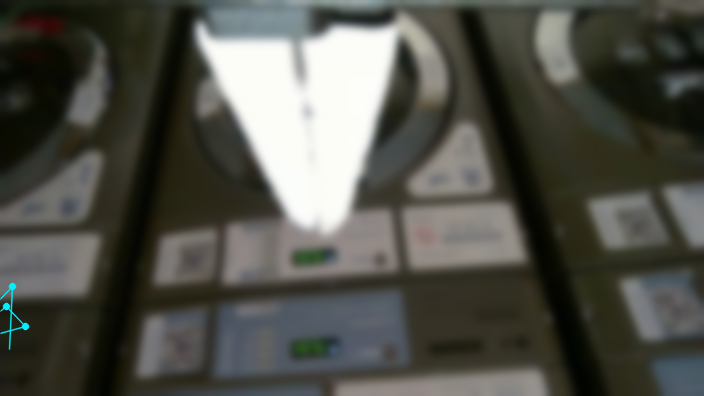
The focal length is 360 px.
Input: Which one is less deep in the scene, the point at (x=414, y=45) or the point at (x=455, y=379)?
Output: point at (x=455, y=379)
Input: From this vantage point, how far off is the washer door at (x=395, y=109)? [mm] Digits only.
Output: 713
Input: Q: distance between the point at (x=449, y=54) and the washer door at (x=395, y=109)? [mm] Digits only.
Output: 185
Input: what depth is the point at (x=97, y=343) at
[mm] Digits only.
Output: 568
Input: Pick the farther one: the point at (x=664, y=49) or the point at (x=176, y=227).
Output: point at (x=664, y=49)
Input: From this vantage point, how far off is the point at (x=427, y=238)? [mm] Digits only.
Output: 582
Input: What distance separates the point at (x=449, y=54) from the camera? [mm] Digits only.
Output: 766
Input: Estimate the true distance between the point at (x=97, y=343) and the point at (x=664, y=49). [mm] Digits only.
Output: 1202
